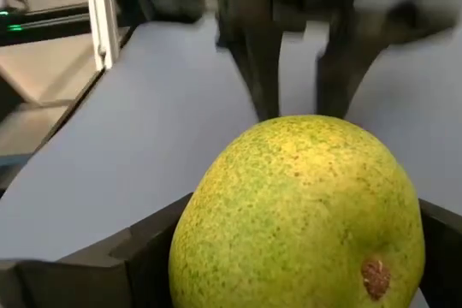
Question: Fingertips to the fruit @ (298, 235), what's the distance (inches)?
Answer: About 2.0 in

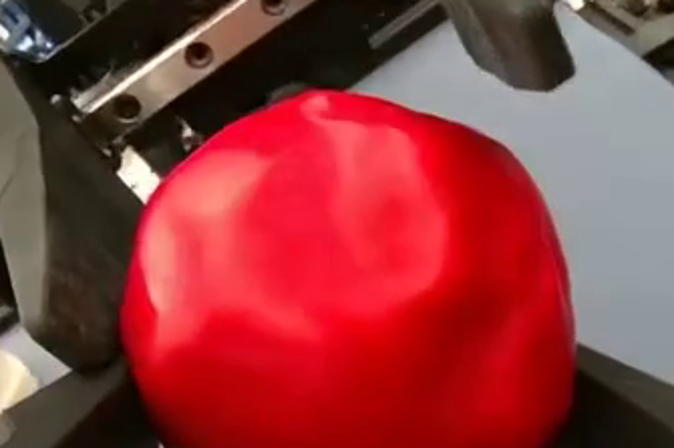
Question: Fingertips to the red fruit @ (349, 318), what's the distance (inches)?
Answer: About 1.4 in

